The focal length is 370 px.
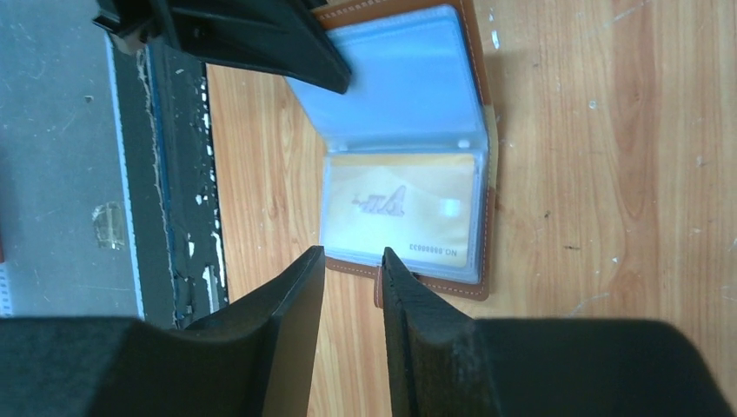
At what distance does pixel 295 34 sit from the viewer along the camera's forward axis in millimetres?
158

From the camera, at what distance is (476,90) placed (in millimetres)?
154

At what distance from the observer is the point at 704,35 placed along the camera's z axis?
0.468 ft

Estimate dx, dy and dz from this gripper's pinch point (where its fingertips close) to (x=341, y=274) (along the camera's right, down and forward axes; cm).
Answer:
(-0.9, 2.4, 9.0)

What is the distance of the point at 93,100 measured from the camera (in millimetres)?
364

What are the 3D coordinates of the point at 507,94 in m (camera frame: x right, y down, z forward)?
(0.069, -0.054, 0.180)

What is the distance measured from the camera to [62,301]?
445 millimetres

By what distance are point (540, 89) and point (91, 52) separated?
1.320ft

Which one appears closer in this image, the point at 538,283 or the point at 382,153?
the point at 538,283

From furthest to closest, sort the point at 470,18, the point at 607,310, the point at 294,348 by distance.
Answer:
1. the point at 607,310
2. the point at 470,18
3. the point at 294,348

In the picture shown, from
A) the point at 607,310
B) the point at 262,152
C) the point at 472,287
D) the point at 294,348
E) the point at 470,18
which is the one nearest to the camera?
the point at 294,348

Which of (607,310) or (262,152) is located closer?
(607,310)

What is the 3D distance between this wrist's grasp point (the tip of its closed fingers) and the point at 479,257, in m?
0.068

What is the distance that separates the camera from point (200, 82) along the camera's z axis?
11.38 inches

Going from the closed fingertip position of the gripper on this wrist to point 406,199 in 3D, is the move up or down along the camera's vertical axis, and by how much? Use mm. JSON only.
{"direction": "up", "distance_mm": 23}

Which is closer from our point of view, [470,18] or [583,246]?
[470,18]

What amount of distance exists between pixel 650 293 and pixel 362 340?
153 millimetres

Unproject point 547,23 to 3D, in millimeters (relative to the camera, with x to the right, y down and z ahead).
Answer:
(83, -83, 168)

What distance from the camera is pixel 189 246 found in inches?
12.39

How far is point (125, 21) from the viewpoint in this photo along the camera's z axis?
15.6 cm

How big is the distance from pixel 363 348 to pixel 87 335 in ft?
0.719

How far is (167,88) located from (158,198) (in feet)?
0.309

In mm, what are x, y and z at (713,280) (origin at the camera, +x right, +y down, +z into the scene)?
(139, 29, 148)

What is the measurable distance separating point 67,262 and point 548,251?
0.502 m

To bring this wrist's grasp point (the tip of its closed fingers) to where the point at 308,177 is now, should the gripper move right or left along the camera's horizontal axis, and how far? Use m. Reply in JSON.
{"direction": "left", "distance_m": 0.031}

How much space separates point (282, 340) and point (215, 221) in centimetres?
24.2

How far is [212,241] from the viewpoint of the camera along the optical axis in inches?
11.79
